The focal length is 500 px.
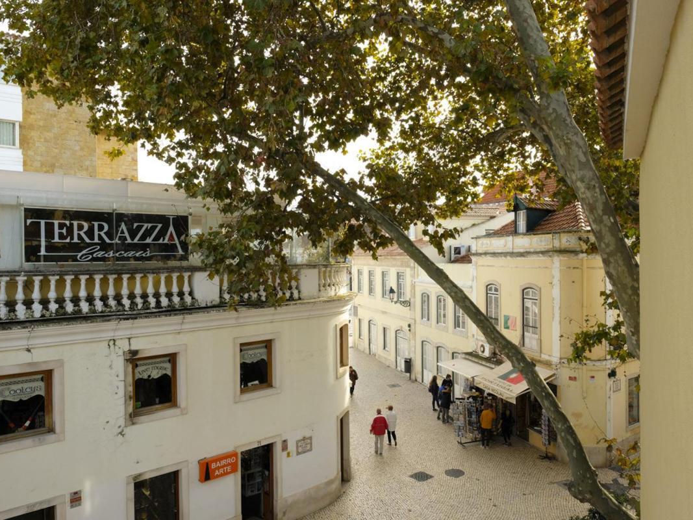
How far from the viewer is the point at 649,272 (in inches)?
166

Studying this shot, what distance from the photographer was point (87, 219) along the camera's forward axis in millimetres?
9807

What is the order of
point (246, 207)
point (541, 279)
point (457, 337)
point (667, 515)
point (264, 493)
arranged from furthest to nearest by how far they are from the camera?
point (457, 337) → point (541, 279) → point (264, 493) → point (246, 207) → point (667, 515)

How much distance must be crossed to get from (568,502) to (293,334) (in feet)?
29.2

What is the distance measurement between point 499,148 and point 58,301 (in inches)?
378

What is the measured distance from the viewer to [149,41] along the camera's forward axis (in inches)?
253

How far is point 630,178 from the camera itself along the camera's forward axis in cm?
923

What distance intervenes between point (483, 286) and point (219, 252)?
48.7 ft

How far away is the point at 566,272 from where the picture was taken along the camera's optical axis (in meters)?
16.4

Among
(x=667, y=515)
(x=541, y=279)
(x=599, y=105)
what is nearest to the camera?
(x=667, y=515)

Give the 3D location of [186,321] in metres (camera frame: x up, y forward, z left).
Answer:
(-1.31, 10.61, 3.40)

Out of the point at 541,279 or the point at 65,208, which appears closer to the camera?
the point at 65,208

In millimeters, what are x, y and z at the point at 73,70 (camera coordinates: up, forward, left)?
(3045, 8031, 4395)

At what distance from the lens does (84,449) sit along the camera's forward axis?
9.42 meters

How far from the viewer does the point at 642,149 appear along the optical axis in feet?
16.0

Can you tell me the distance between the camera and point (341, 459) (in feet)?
49.7

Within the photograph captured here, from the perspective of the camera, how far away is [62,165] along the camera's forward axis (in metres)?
16.3

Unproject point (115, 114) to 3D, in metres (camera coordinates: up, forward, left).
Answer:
(3.07, 10.49, 4.85)

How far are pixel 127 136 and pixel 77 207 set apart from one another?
1701mm

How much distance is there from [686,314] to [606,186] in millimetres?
7419

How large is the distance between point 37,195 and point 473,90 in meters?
7.96

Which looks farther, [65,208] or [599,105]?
[65,208]
